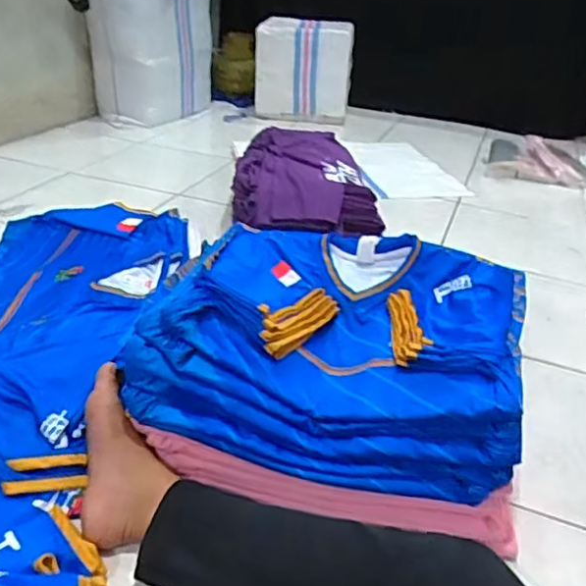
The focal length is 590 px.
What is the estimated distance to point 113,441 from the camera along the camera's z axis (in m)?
0.811

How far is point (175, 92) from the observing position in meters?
2.743

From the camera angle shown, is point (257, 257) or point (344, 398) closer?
point (344, 398)

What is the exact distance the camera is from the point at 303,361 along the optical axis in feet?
2.724

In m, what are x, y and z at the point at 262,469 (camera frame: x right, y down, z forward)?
(-0.041, 0.239, 0.818)

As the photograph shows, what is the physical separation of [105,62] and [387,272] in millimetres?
2140

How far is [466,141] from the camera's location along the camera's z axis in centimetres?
261.1

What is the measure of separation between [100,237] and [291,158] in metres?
0.698

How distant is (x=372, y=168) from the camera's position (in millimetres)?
2323

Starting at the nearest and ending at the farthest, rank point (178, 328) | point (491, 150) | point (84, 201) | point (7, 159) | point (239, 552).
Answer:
1. point (239, 552)
2. point (178, 328)
3. point (84, 201)
4. point (7, 159)
5. point (491, 150)

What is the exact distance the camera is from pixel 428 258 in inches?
35.75

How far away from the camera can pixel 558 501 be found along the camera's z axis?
895mm

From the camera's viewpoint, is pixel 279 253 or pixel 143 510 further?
pixel 279 253

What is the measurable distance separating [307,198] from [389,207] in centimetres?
57.5

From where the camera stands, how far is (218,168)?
2.288m

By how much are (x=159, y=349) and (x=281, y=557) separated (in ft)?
0.955

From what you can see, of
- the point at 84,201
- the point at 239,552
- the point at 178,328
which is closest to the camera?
the point at 239,552

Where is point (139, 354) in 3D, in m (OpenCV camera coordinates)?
(-0.198, 0.080, 0.778)

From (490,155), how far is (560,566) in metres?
1.856

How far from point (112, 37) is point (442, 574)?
2.546 metres

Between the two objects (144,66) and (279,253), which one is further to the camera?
(144,66)

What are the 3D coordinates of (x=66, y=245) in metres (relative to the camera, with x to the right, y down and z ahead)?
(-0.491, -0.103, 1.289)

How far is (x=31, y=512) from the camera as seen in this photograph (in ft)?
2.614
